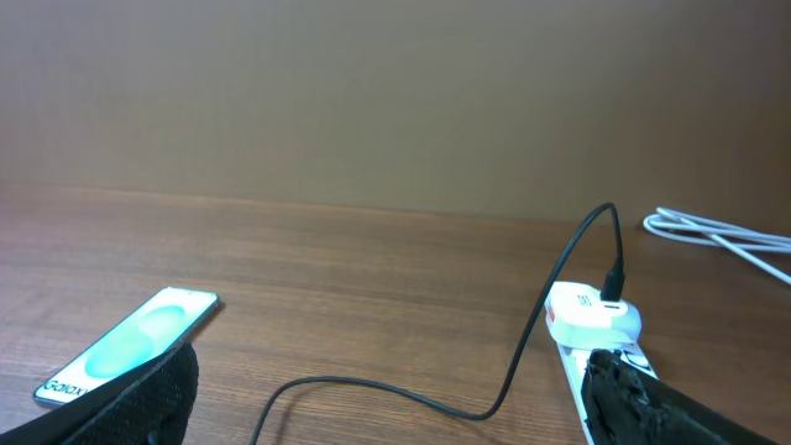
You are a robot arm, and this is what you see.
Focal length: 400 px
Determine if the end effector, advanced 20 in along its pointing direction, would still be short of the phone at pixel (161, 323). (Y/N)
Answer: N.
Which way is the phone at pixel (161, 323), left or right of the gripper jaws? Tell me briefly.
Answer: Confirmed: left.
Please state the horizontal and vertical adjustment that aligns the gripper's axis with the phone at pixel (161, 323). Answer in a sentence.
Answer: Shift 8.5 in to the left and 6.7 in down.
